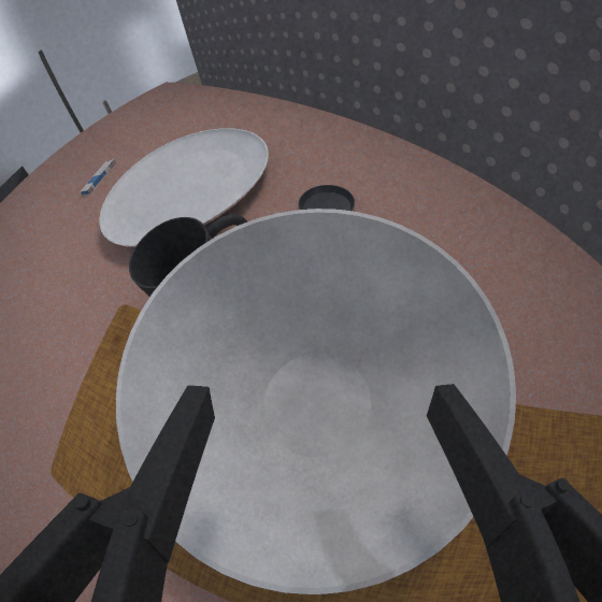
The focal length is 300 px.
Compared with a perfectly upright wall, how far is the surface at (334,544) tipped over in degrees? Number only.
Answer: 32
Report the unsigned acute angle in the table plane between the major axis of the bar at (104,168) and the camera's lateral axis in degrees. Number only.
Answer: 80
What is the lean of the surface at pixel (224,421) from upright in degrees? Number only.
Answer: 42
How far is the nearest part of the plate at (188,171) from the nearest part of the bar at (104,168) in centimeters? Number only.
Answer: 10.7
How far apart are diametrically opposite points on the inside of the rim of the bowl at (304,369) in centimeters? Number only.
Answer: 21.2
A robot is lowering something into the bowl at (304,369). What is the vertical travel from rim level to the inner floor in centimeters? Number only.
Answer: 9.2
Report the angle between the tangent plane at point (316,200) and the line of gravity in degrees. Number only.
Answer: 88
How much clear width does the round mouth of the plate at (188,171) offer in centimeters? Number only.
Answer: 26.5
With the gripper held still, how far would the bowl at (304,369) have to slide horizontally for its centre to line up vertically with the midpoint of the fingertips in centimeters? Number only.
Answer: 2.5
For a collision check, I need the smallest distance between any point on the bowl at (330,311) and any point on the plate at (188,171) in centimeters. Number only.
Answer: 13.0
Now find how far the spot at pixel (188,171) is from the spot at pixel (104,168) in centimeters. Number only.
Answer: 24.3
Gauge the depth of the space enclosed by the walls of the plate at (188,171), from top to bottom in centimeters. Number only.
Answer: 2.1
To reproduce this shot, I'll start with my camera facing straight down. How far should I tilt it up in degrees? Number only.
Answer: 31
